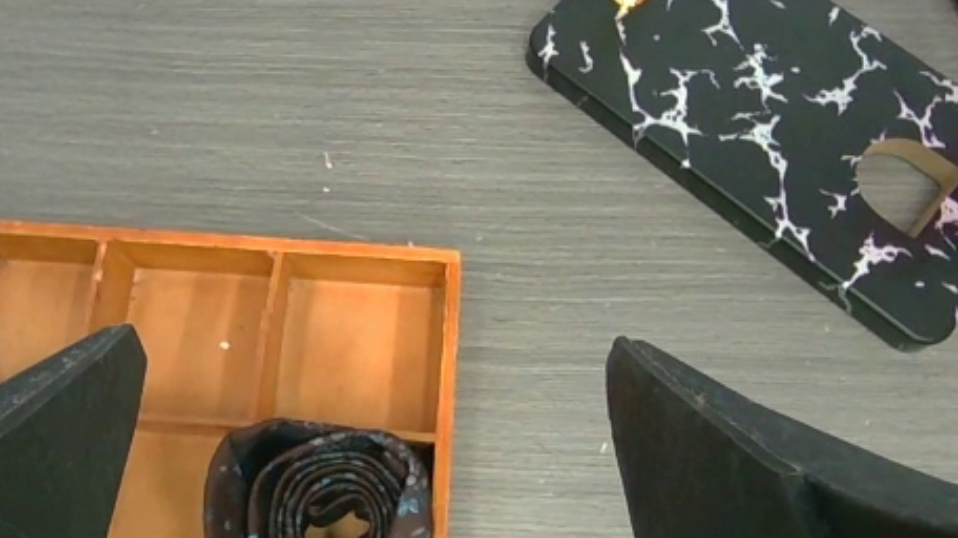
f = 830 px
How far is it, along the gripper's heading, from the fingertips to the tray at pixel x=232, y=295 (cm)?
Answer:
approx. 17.5 cm
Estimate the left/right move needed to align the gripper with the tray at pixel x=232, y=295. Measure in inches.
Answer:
left by 3.1 in
